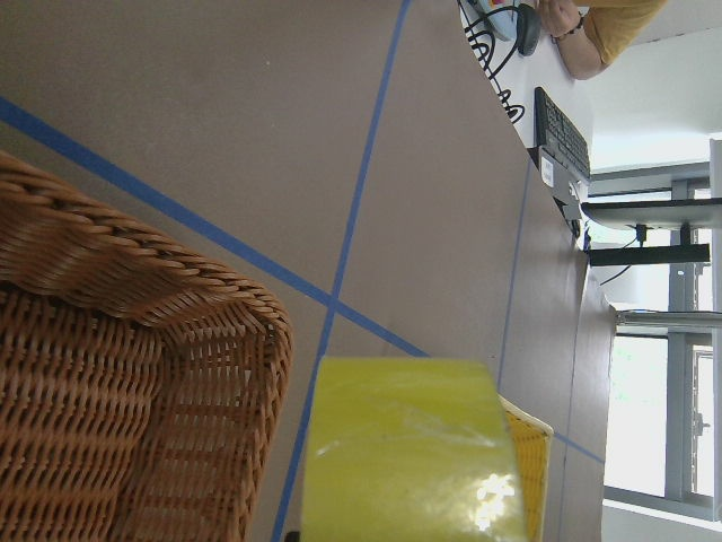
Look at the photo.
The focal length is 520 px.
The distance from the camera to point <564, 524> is 1.019 m.
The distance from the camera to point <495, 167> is 0.733 m.
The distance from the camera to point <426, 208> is 0.568 m.
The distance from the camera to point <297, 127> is 0.399 m.
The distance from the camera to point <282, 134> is 0.386 m.
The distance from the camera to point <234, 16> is 0.348 m.
